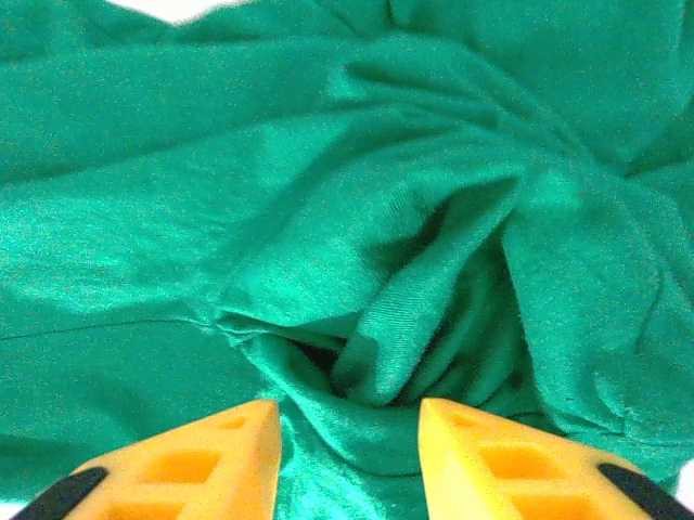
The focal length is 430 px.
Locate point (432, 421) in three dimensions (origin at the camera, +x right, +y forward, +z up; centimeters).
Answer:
(1.7, 8.0, -3.0)

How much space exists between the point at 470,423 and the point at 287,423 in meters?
0.091

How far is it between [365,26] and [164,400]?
0.175 metres

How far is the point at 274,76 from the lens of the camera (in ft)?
0.527

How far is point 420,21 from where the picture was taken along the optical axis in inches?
6.12

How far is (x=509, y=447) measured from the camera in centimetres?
7.0

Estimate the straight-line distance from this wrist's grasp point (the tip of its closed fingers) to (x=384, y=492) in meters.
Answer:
0.052

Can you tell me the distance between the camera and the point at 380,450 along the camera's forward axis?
129mm

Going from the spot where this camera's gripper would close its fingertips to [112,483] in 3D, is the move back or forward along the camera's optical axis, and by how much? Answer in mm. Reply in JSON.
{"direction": "back", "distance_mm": 32}

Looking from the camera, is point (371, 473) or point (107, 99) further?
point (107, 99)

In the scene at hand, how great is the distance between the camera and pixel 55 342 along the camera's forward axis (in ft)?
0.628

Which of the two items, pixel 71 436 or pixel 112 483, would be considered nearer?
pixel 112 483

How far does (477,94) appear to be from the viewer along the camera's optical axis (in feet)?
0.484

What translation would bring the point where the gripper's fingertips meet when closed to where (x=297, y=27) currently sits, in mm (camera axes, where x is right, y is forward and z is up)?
(-18, 68, 124)

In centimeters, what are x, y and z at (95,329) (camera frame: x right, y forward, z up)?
(-10.9, 18.8, -3.0)

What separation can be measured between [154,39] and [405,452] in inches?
7.09

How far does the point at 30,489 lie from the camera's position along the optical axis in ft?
0.622

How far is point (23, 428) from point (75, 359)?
3.9 centimetres

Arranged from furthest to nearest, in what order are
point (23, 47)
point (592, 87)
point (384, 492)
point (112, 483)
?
point (23, 47) > point (592, 87) > point (384, 492) > point (112, 483)

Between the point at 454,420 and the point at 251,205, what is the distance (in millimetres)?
112

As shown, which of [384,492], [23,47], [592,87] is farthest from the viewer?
[23,47]

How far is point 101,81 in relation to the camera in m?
0.166

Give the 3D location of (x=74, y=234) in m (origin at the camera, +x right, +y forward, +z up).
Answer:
(-0.103, 0.163, 0.010)

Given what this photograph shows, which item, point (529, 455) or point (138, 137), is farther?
point (138, 137)

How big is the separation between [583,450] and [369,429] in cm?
7.2

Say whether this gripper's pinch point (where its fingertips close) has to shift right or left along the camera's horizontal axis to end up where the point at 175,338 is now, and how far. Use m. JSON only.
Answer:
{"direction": "left", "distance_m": 0.073}

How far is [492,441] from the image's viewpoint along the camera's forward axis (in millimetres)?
71
